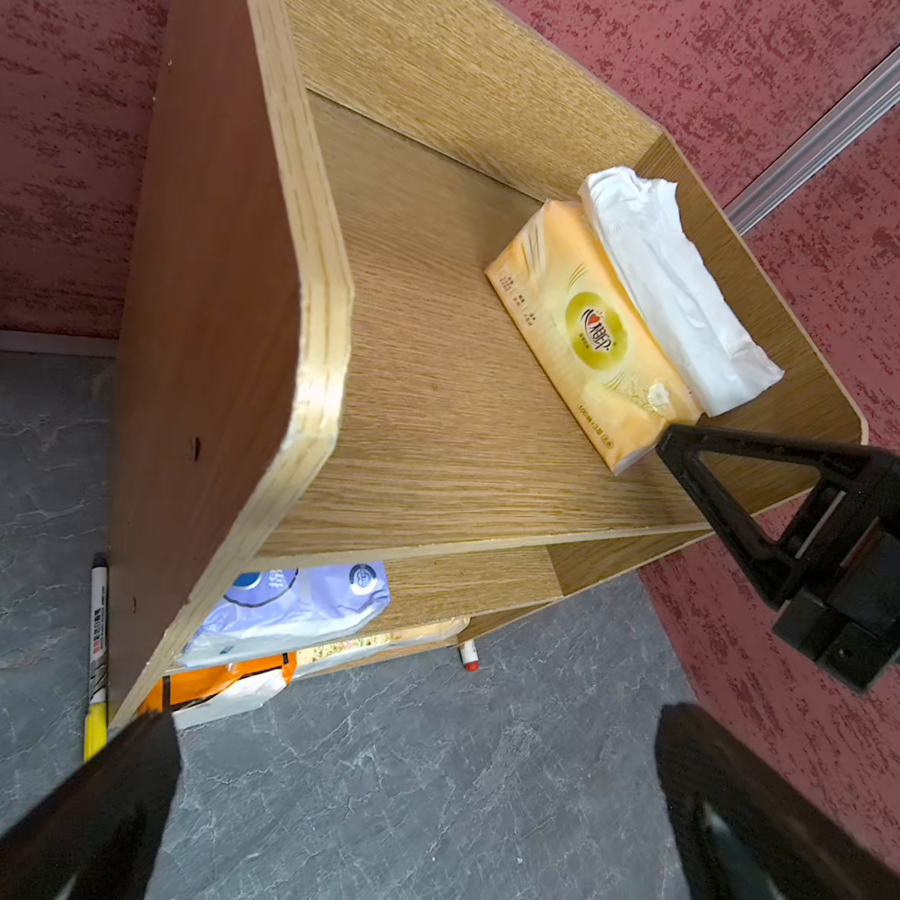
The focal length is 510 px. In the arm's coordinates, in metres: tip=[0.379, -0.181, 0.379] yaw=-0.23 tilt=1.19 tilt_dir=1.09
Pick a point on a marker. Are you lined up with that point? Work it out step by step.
Marker: at (97, 631)
Going straight down, the gripper lands at: (144, 821)
Error right in the picture ~ -0.066 m
Error up in the picture ~ 0.108 m
Picture right, in the arm's axes = (cos(yaw), sin(yaw)) = (cos(-0.23), sin(-0.23)) = (0.974, -0.228)
Picture up, in the arm's axes = (-sin(yaw), cos(yaw)) = (0.228, 0.974)
Move = error right * picture right + error up * picture up = -0.066 * (0.974, -0.228) + 0.108 * (0.228, 0.974) = (-0.040, 0.120) m
Goal = tip + move = (0.379, -0.181) + (-0.040, 0.120) = (0.339, -0.061) m
Length of the move = sqrt((-0.040)**2 + 0.120**2) = 0.126 m
Lined up (within 0.02 m)? 0.126 >= 0.02, so no
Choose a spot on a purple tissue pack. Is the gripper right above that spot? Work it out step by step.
Purple tissue pack: at (296, 603)
Going straight down, the gripper lands at: (144, 821)
Error right in the picture ~ 0.016 m
Error up in the picture ~ 0.073 m
Picture right, in the arm's axes = (cos(yaw), sin(yaw)) = (cos(-0.23), sin(-0.23)) = (0.974, -0.228)
Picture up, in the arm's axes = (-sin(yaw), cos(yaw)) = (0.228, 0.974)
Move = error right * picture right + error up * picture up = 0.016 * (0.974, -0.228) + 0.073 * (0.228, 0.974) = (0.032, 0.067) m
Goal = tip + move = (0.379, -0.181) + (0.032, 0.067) = (0.411, -0.114) m
Length of the move = sqrt(0.032**2 + 0.067**2) = 0.074 m
Lined up (within 0.02 m)? 0.074 >= 0.02, so no
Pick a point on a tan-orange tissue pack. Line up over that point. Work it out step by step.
Tan-orange tissue pack: at (585, 342)
Going straight down, the gripper lands at: (144, 821)
Error right in the picture ~ 0.106 m
Error up in the picture ~ 0.175 m
Picture right, in the arm's axes = (cos(yaw), sin(yaw)) = (cos(-0.23), sin(-0.23)) = (0.974, -0.228)
Picture up, in the arm's axes = (-sin(yaw), cos(yaw)) = (0.228, 0.974)
Move = error right * picture right + error up * picture up = 0.106 * (0.974, -0.228) + 0.175 * (0.228, 0.974) = (0.143, 0.146) m
Goal = tip + move = (0.379, -0.181) + (0.143, 0.146) = (0.522, -0.035) m
Length of the move = sqrt(0.143**2 + 0.146**2) = 0.204 m
Lined up to begin with (within 0.02 m)? 0.204 >= 0.02, so no
